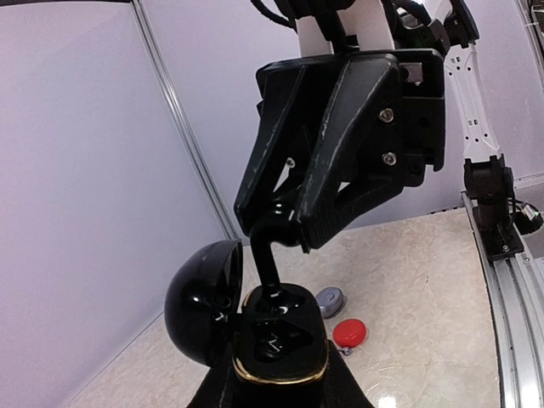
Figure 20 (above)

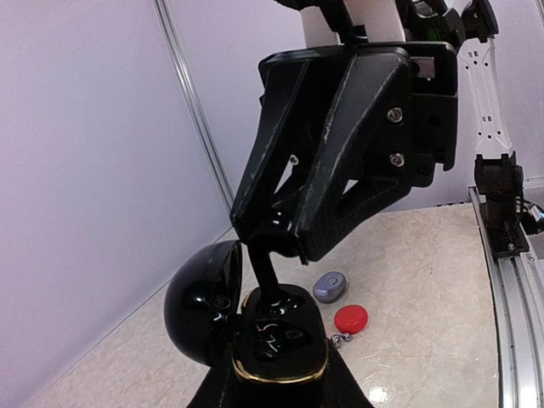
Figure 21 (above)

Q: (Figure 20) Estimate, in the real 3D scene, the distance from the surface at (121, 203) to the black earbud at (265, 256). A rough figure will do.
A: 0.72 m
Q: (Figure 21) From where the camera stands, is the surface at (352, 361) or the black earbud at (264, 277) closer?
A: The black earbud at (264, 277)
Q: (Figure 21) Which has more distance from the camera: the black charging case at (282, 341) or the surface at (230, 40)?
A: The surface at (230, 40)
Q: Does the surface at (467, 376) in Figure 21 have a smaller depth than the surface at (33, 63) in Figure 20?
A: Yep
